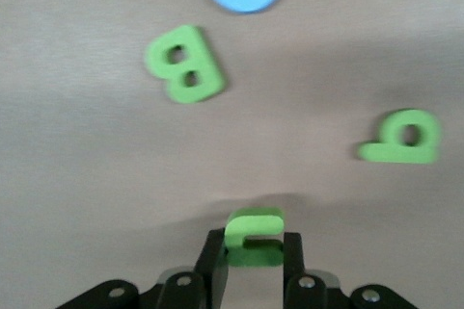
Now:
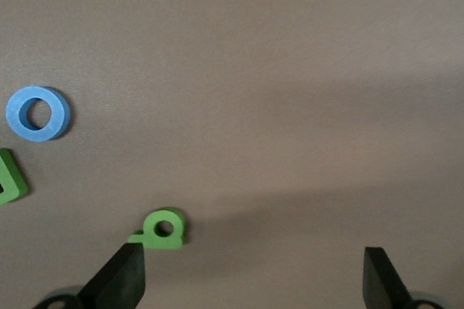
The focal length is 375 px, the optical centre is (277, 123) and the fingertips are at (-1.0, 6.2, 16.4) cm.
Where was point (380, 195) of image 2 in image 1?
out of view
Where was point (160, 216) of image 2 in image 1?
[407, 117]
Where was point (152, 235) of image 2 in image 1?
[395, 144]
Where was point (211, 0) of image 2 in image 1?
out of view
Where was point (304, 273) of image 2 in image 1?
out of view
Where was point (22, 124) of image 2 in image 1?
out of view
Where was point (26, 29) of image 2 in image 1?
out of view
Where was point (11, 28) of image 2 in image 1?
out of view
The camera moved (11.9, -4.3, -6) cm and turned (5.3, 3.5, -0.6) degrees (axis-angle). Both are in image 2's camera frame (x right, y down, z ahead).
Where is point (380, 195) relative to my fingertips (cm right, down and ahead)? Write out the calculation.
In image 1: out of view, so can't triangulate
Depth ≈ 24.3 cm
Right of the camera = (x - centre x) * depth / focal length = (380 - 277) * 24.3 / 375 = 6.7 cm
Down from the camera = (y - centre y) * depth / focal length = (195 - 123) * 24.3 / 375 = 4.7 cm
From the fingertips = (right, down, depth) - fingertips = (6.7, 4.7, 24.3) - (-1.0, 6.2, 16.4) = (7.7, -1.5, 7.9) cm
Is that point where the fingertips would close? no
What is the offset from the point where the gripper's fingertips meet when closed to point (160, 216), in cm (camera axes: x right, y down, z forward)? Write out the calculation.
In image 1: (407, 117)
Lens distortion: small
With the camera's turn undone = (407, 117) rotated by (-5.3, -3.5, 0.6) degrees = (382, 153)
Shift in x = 382 - 160 = 222 px
Pixels from centre = 382 - 277 = 105 px
Depth = (focal length * move right - pixels from centre * move ahead) / shift = (375 * 11.9 - 105 * (-6)) / 222 = (4462.5 - (-630)) / 222 = 5092.5 / 222 = 22.9 cm
Right of the camera = (x - centre x) * depth / focal length = (160 - 277) * 22.9 / 375 = -7.1 cm
Down from the camera = (y - centre y) * depth / focal length = (216 - 123) * 22.9 / 375 = 5.7 cm
From the fingertips = (right, down, depth) - fingertips = (-7.1, 5.7, 22.9) - (-1.0, 6.2, 16.4) = (-6.1, -0.5, 6.5) cm
Is that point where the fingertips would close? no
